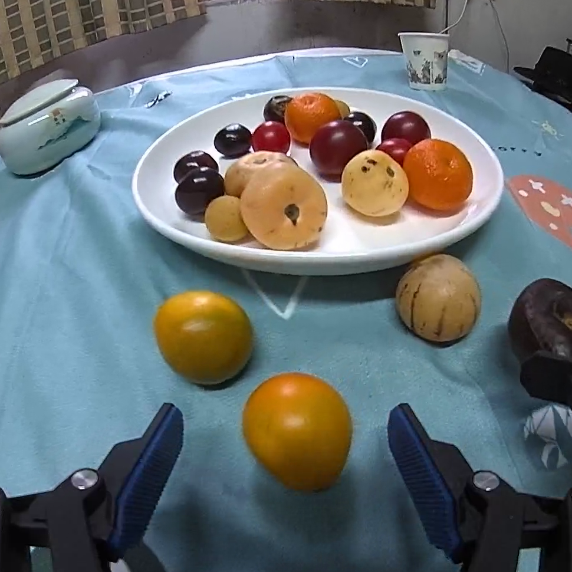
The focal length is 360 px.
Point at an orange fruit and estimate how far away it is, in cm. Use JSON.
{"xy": [295, 419], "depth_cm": 11.1}
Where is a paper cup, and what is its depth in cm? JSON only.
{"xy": [426, 49], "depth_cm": 35.0}
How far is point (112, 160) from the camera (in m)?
0.305
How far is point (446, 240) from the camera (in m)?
0.153
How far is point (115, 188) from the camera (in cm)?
26.4
